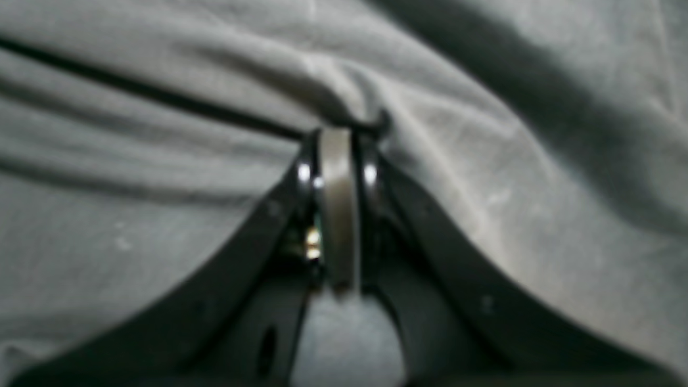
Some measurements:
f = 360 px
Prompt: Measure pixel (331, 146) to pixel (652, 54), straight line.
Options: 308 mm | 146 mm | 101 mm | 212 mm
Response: 101 mm

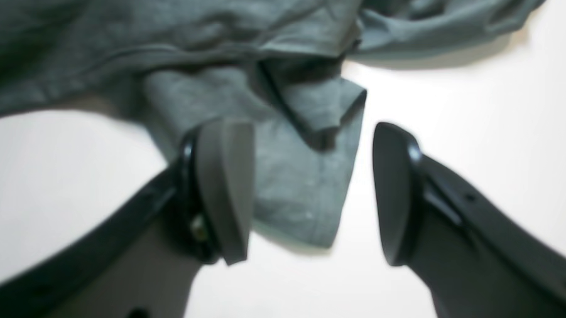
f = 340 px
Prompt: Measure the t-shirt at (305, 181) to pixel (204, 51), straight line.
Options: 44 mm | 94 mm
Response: 94 mm

